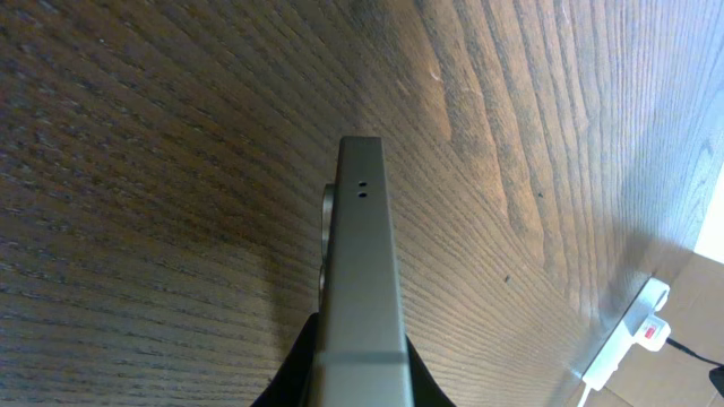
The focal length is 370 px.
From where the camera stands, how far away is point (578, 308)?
369mm

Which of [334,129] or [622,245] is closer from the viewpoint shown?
[334,129]

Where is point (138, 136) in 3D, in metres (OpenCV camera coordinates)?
(-0.043, -0.013, 0.069)

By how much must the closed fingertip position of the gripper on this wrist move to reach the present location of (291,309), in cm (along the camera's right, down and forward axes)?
(-2.2, -0.1, 1.8)

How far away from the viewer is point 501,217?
17.7cm

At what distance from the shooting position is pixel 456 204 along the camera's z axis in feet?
0.480

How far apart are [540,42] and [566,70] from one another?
2.9cm

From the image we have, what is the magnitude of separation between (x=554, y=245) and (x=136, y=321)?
0.238 m

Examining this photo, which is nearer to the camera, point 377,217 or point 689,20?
point 377,217

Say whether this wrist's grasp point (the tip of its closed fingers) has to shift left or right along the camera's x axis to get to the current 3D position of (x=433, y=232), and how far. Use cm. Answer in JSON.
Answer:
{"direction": "right", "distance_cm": 2.8}

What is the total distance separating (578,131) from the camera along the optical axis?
0.190 m

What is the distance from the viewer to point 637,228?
15.06 inches

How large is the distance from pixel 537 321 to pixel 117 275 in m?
0.302

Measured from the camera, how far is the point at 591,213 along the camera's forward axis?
0.857 feet

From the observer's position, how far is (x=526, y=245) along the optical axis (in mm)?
211

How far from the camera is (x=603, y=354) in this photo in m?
0.598

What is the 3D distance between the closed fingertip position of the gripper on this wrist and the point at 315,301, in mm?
28

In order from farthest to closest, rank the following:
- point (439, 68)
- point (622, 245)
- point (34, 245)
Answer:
point (622, 245) → point (439, 68) → point (34, 245)

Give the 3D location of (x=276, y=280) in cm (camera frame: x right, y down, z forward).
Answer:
(-2.5, 2.2, 10.5)

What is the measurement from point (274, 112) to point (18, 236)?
52 millimetres

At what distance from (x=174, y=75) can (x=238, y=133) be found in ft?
0.056

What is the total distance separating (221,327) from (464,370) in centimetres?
18.7

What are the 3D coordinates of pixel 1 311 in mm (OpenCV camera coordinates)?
(-67, 20, 67)

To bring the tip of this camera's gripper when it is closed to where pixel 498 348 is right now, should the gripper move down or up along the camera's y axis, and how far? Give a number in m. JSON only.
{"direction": "down", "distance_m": 0.069}

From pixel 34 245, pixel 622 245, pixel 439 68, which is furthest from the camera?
pixel 622 245

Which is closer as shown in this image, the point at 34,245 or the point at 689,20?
the point at 34,245

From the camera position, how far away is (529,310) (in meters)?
0.269
